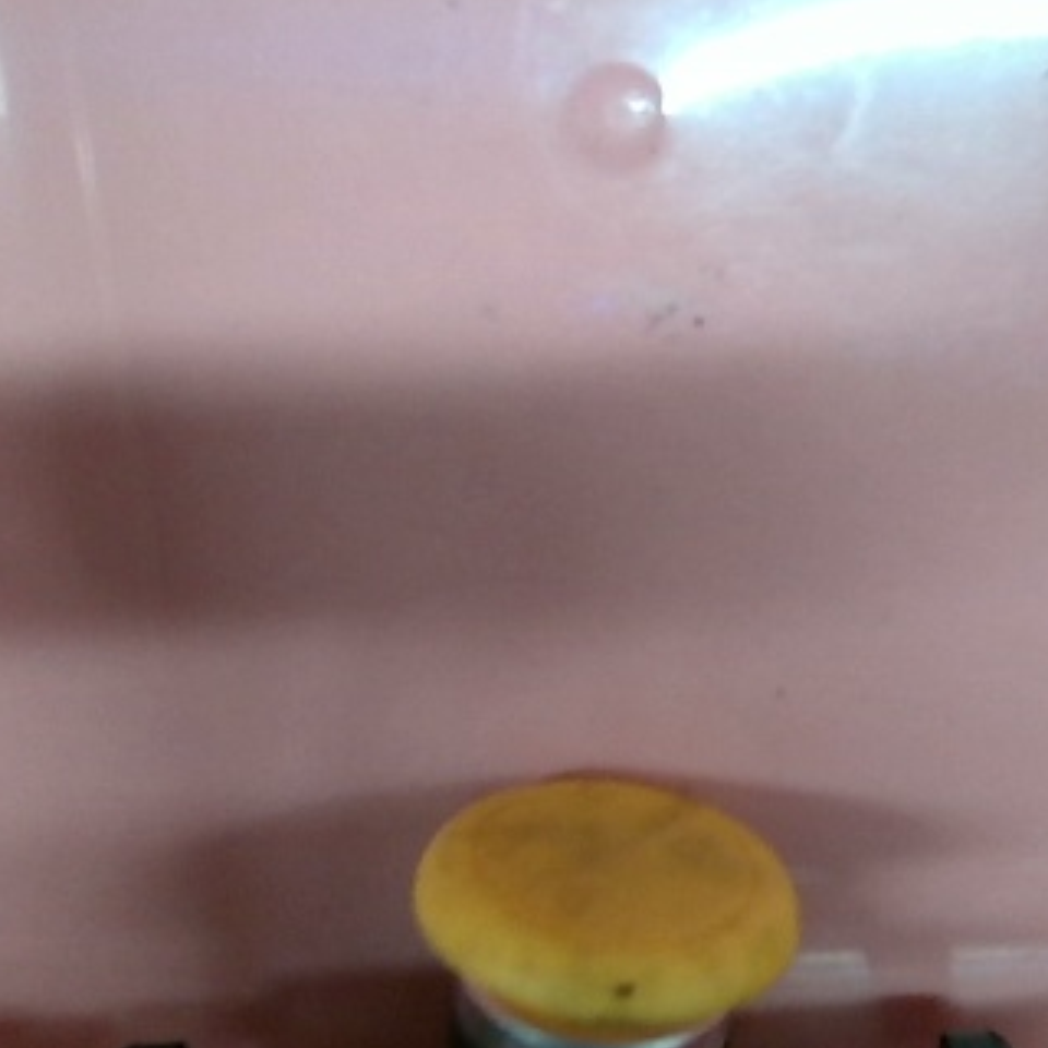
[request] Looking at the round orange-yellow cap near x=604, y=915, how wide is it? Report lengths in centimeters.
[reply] 4.0 cm
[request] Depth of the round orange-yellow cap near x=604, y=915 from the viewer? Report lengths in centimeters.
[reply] 12.6 cm
